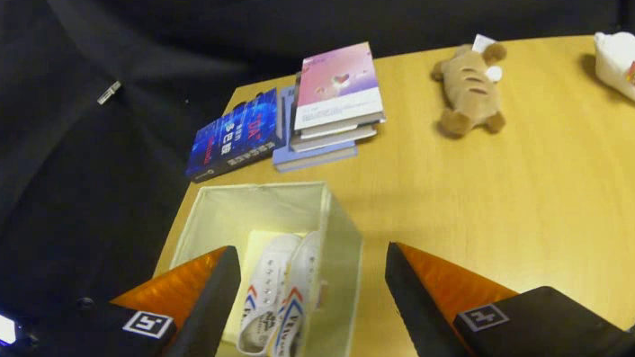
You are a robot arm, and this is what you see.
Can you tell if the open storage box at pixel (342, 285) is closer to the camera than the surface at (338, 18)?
yes
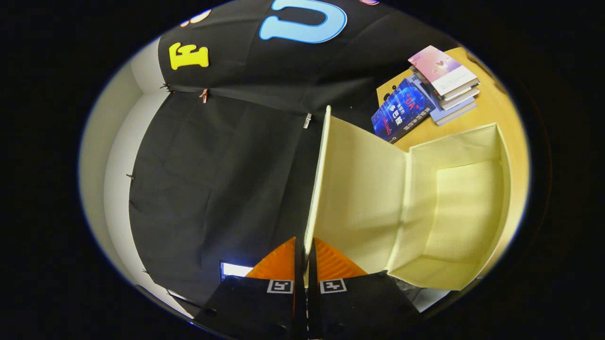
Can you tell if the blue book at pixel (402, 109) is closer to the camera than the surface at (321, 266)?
no
